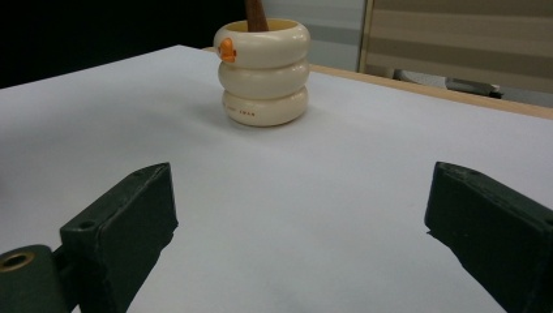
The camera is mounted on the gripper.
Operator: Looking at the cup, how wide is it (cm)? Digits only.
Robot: 9.6
